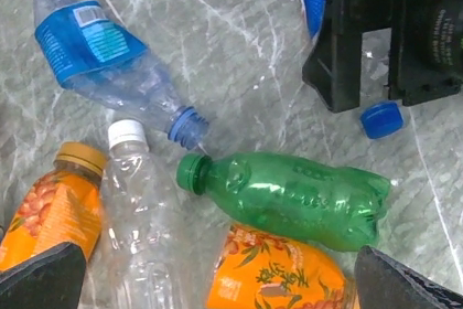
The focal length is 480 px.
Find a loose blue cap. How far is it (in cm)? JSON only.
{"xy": [381, 120], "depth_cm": 37.1}
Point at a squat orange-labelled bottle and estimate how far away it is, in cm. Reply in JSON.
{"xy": [283, 285], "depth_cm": 30.3}
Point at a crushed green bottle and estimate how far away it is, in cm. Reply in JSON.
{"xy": [289, 195], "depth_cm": 33.1}
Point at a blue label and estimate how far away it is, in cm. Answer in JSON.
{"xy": [101, 52], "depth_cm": 41.2}
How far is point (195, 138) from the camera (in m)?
0.389
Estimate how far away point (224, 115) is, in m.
0.417
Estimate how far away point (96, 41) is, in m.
0.410
